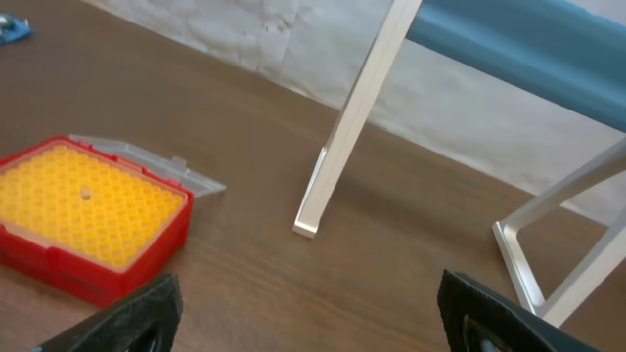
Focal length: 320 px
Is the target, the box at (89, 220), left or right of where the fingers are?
left
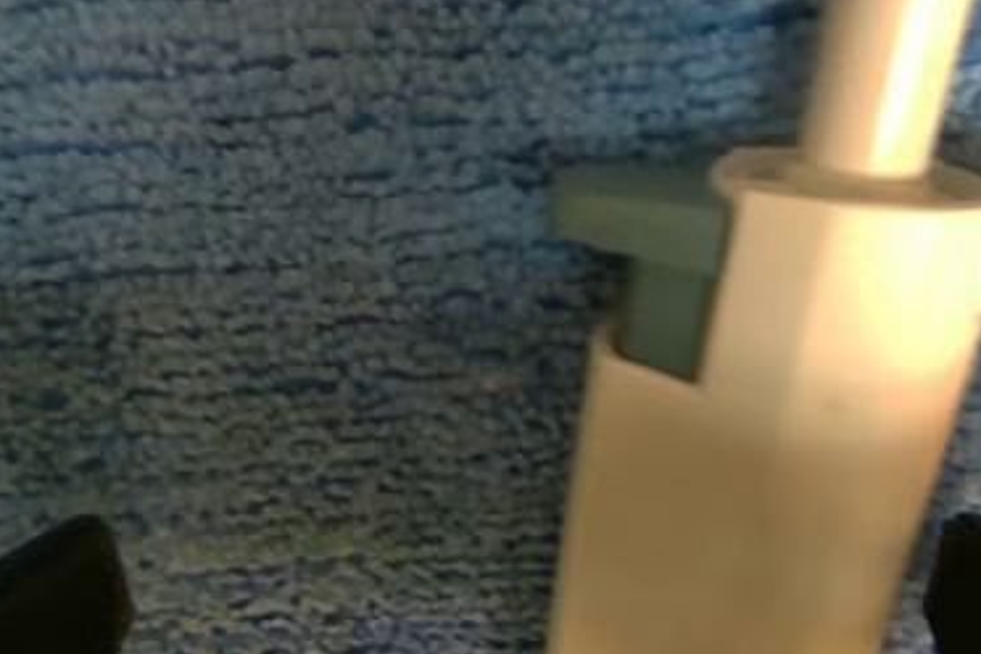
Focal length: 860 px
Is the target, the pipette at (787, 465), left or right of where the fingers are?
right
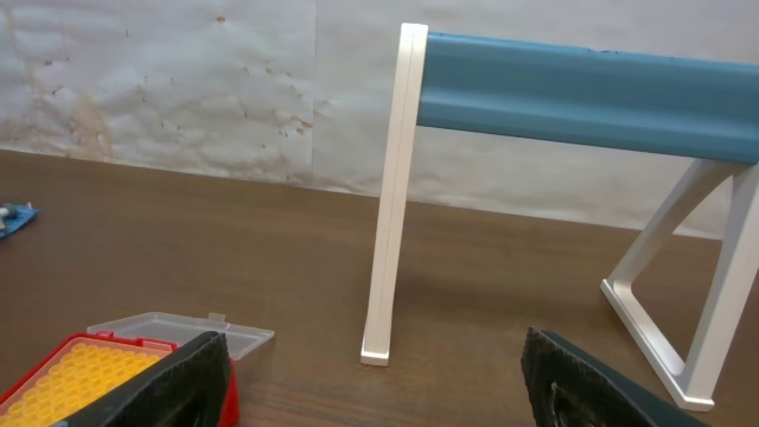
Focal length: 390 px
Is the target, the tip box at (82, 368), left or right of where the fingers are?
left
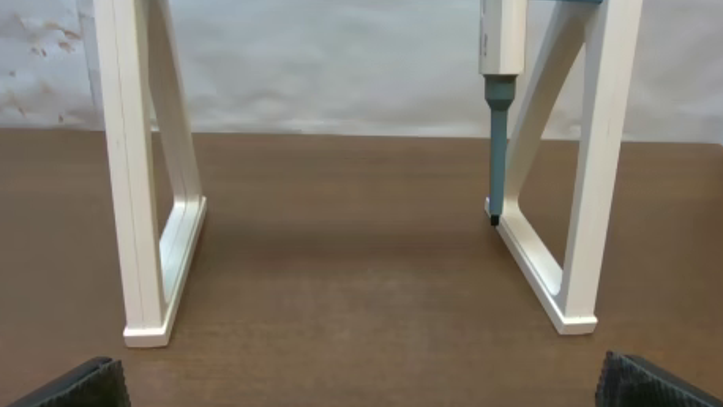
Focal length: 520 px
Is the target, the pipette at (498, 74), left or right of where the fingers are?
right
